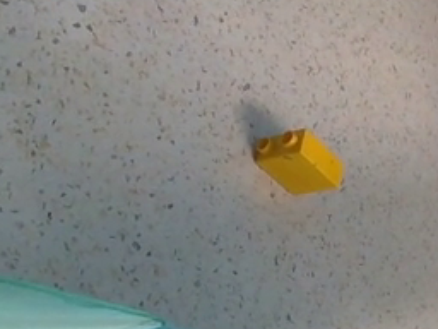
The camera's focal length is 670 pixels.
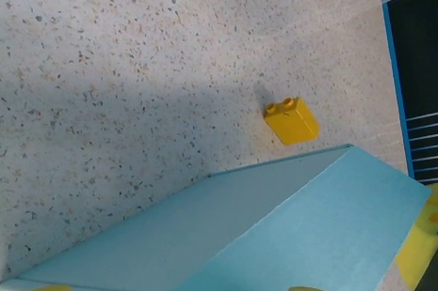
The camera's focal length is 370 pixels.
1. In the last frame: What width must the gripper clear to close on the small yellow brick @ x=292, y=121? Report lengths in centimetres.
3.6 centimeters
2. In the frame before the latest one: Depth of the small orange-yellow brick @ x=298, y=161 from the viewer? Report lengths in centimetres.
35.3 centimeters
